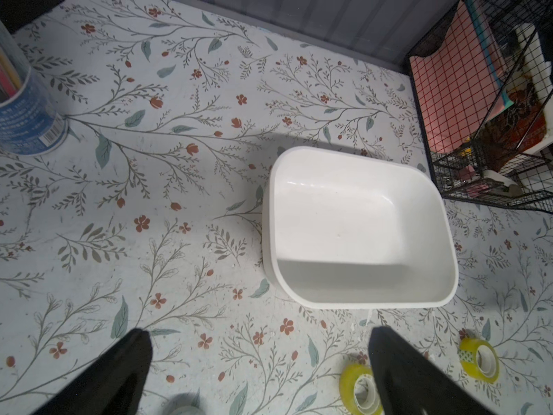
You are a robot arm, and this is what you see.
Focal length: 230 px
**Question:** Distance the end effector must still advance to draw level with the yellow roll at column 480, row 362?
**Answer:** around 0.139 meters

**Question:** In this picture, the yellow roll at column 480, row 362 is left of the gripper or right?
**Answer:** right

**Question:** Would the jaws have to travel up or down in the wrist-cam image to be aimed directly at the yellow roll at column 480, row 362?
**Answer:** down

